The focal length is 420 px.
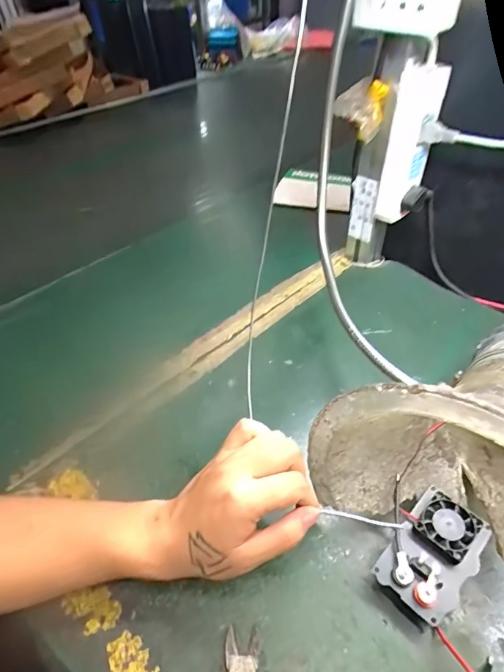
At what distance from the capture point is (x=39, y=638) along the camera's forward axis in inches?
12.23

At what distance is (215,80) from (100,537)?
1789 mm

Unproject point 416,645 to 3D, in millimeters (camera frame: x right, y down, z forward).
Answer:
(119, 224, 305)

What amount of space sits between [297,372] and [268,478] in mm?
203

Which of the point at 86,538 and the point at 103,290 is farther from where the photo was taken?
the point at 103,290

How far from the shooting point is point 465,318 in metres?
0.553

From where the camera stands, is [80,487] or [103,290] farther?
[103,290]

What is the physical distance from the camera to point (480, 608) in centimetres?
32.2

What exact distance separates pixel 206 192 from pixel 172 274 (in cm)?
117.3

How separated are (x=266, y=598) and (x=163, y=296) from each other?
480 mm

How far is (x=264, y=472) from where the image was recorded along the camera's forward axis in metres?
0.312

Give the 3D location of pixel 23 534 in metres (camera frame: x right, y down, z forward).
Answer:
(-0.168, 0.146, 0.310)

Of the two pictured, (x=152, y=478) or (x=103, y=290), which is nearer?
(x=152, y=478)

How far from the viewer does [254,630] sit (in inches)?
12.39

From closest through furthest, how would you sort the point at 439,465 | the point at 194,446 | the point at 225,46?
the point at 439,465 → the point at 194,446 → the point at 225,46

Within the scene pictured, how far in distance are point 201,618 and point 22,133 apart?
142.3 cm

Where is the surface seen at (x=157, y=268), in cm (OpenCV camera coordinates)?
(-15.1, -10.8, 67.1)

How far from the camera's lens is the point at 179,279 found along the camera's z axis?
0.681 meters

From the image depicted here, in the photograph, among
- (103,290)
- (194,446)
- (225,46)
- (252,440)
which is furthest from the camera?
(225,46)

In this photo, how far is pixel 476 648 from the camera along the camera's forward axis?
0.996ft

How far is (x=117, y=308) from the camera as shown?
674 mm

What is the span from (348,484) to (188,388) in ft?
0.695

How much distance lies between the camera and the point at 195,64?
169.1 cm
